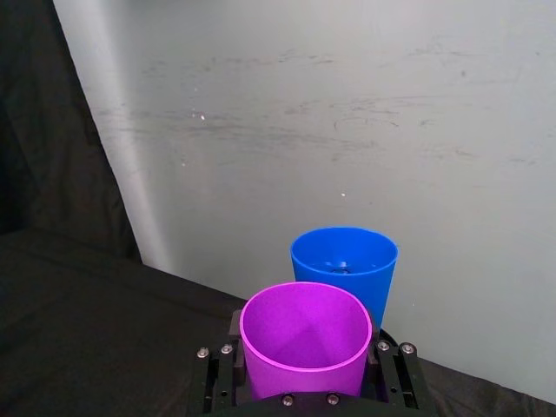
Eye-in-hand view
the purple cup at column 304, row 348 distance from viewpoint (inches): 6
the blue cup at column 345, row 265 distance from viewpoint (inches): 9
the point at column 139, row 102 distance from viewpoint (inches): 32
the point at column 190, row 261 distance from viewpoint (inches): 39
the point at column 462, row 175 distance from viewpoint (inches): 21
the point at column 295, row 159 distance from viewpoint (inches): 26
